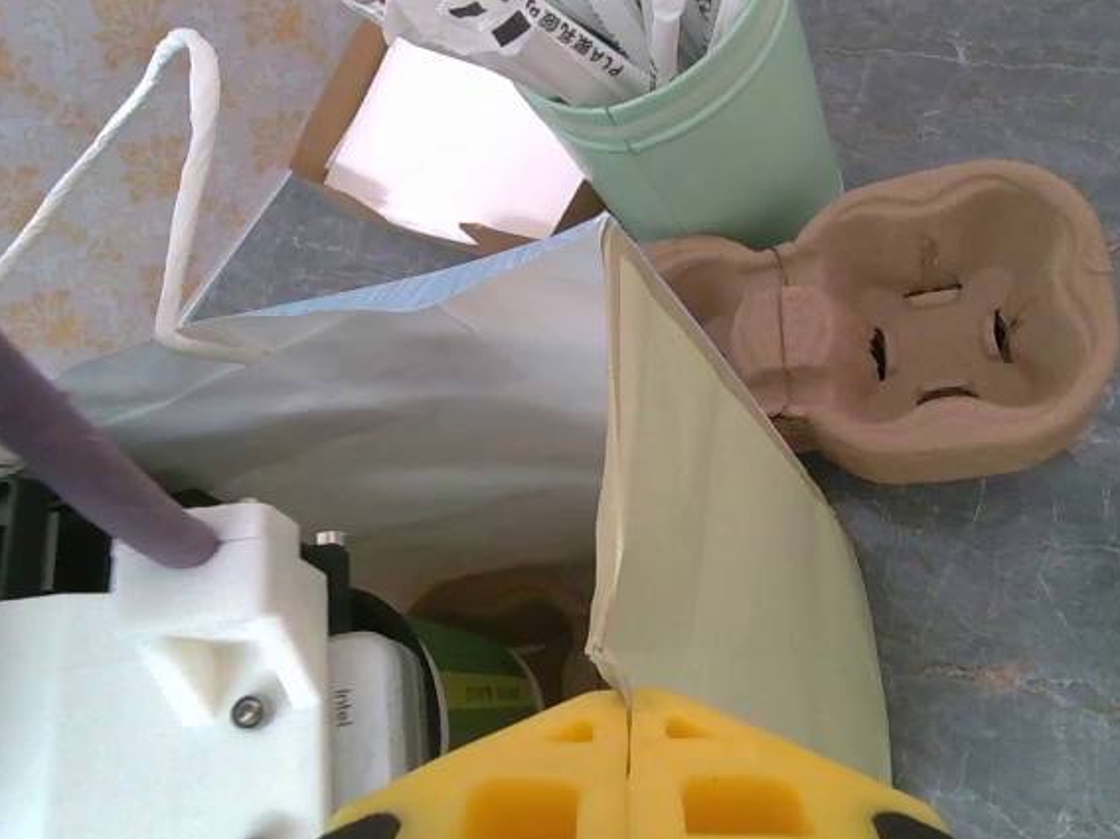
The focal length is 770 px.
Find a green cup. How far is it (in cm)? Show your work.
Position in the image: (727, 151)
Edges: (600, 194), (817, 85)
Apparent size = √((817 − 600)² + (194 − 85)²) = 243 px
Actual size ≈ 9.5 cm
Distance from the camera = focal length × actual size / apparent size = 770 × 9.5 / 243 = 30.1 cm
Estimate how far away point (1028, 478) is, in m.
0.316
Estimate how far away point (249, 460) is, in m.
0.179
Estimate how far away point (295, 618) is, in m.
0.112
